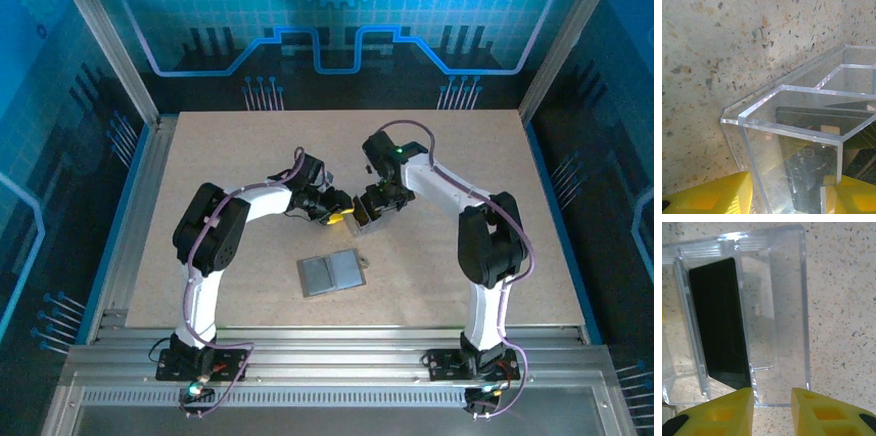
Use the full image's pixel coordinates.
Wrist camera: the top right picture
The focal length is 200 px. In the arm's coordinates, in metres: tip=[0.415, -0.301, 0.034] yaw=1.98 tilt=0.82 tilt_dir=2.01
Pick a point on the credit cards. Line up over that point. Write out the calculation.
Credit cards: pixel (809, 155)
Spot straight below the gripper: (786, 181)
Error right in the picture: about -0.003 m
Error up in the picture: about 0.025 m
Picture right, in the arm's axes = (cos(yaw), sin(yaw)) = (cos(1.98), sin(1.98)) = (-0.398, 0.917)
Picture up, in the arm's axes = (-sin(yaw), cos(yaw)) = (-0.917, -0.398)
Move = error right * picture right + error up * picture up = -0.003 * (-0.398, 0.917) + 0.025 * (-0.917, -0.398) = (-0.022, -0.013) m
Goal = tip + move = (0.415, -0.301) + (-0.022, -0.013) = (0.393, -0.314) m
Length of the move = sqrt((-0.022)^2 + (-0.013)^2) = 0.026 m
Lined up before moving (within 0.02 m)? 0.026 >= 0.02, so no
